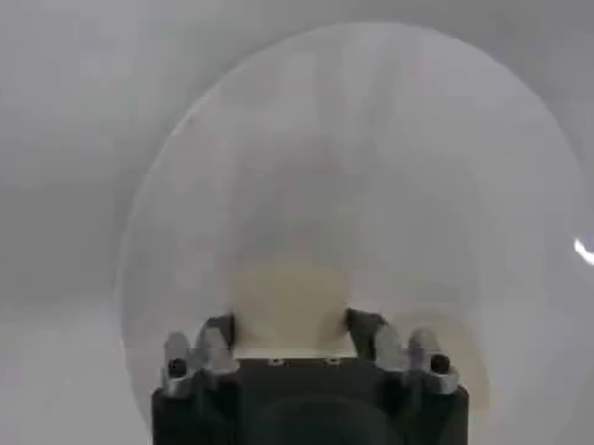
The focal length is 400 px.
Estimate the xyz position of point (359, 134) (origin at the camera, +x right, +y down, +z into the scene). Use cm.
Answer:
(3.8, -5.3, 24.2)

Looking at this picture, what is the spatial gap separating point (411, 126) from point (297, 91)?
0.077 m

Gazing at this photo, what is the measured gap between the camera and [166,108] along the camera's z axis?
218 millimetres

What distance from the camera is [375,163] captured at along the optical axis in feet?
0.811

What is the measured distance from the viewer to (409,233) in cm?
25.6

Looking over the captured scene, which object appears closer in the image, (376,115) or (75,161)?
(75,161)

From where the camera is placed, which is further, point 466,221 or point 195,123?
point 466,221

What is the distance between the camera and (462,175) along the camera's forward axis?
0.864 ft

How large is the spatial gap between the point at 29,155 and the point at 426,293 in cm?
24.8

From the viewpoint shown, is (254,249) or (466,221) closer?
(254,249)

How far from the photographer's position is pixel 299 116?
0.228 meters

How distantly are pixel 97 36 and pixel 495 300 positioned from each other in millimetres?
297

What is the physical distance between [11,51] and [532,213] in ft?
1.089

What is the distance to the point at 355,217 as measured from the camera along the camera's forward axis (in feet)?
0.805

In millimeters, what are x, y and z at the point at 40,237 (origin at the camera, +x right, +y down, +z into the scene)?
(-136, 8, 201)

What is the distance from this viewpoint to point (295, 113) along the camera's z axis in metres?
0.227

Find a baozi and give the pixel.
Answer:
(292, 290)

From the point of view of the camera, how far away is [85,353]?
20.7 cm
